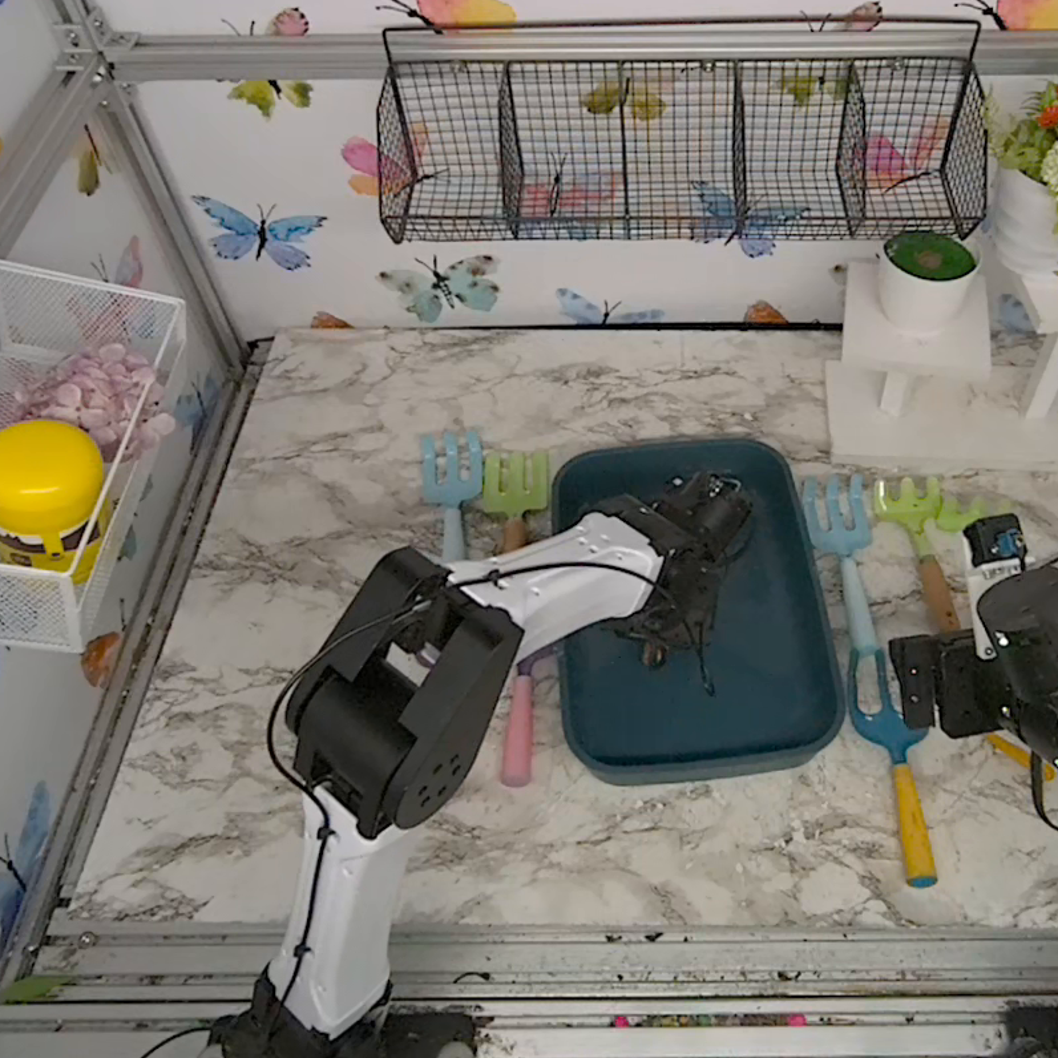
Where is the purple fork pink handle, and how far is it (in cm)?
(516, 729), 91.2 cm
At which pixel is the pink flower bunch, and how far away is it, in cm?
(113, 394), 70.5 cm
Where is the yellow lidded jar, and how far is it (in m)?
(41, 480), 0.638 m
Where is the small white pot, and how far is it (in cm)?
(924, 281), 96.3 cm
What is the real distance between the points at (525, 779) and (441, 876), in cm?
10.4
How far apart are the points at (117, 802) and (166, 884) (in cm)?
9.4
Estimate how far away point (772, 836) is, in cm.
86.7
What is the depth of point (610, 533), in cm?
69.4
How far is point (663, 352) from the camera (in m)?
1.241
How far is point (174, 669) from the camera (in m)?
0.967
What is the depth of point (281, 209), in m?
1.118
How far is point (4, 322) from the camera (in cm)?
79.1
